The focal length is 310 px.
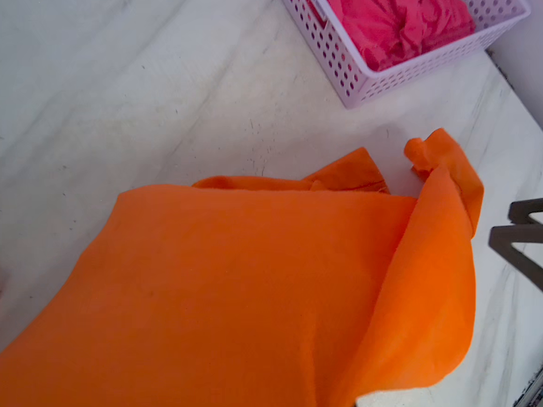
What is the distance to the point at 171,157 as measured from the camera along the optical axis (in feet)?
1.22

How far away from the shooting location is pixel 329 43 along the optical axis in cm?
38.8

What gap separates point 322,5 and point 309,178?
188mm

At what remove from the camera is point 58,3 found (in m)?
0.41

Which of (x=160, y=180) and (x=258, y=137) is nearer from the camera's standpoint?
(x=160, y=180)

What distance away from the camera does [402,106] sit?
1.437 feet

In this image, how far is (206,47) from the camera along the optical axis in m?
0.42

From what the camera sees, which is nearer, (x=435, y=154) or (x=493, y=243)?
(x=493, y=243)

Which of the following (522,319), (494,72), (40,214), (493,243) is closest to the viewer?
(493,243)

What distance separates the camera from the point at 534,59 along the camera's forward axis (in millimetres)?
451

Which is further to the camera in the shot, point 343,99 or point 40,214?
point 343,99

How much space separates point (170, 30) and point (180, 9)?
0.113 feet

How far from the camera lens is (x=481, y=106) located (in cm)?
46.2

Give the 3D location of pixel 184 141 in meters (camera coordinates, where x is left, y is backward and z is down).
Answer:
(0.095, -0.379, -0.066)

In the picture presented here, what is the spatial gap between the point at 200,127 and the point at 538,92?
54.6 cm

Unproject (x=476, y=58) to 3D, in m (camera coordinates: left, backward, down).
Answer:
(-0.353, -0.490, -0.236)

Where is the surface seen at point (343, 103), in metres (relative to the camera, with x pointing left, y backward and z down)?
(-0.102, -0.424, -0.130)

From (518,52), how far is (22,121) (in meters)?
0.69

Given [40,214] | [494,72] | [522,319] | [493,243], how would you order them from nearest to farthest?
[493,243], [40,214], [522,319], [494,72]

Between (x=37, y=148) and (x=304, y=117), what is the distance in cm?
28.5

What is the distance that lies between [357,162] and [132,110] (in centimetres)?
26.5

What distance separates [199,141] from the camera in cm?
38.1

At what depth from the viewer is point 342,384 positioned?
0.07 m
